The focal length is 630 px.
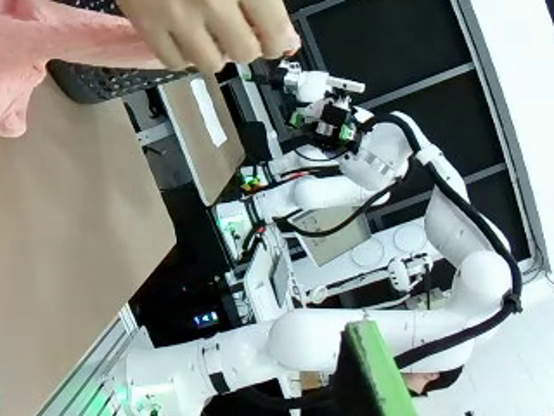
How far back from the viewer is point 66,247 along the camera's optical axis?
799 mm

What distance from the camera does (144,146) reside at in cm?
217.7

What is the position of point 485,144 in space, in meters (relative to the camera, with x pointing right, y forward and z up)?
(1.738, 5.010, 0.495)

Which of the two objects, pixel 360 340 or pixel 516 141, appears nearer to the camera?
pixel 360 340

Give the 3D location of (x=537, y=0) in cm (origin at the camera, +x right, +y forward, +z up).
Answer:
(203.7, 435.7, 151.4)

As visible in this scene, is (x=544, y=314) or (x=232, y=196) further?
(x=544, y=314)

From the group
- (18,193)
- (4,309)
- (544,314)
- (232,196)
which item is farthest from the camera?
(544,314)

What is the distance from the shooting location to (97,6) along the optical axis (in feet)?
2.924

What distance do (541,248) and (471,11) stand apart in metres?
2.009

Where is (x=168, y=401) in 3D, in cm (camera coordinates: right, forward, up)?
(-18.9, 110.2, -35.5)

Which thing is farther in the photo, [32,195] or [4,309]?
[32,195]

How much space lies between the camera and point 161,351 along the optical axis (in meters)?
1.148

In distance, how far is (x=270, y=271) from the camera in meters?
2.617

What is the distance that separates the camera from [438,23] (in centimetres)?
474.8

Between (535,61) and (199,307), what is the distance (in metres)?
3.318

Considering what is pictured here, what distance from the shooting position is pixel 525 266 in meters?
5.107

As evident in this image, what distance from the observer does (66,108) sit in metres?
0.942

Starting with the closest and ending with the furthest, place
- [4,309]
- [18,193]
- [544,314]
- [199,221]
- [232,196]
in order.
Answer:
[4,309] < [18,193] < [199,221] < [232,196] < [544,314]

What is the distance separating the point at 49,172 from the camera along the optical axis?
2.688ft

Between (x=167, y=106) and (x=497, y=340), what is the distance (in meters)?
3.500

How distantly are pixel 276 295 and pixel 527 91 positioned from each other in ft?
10.018

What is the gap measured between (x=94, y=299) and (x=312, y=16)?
4307 mm

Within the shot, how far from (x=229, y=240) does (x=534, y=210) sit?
3.535m
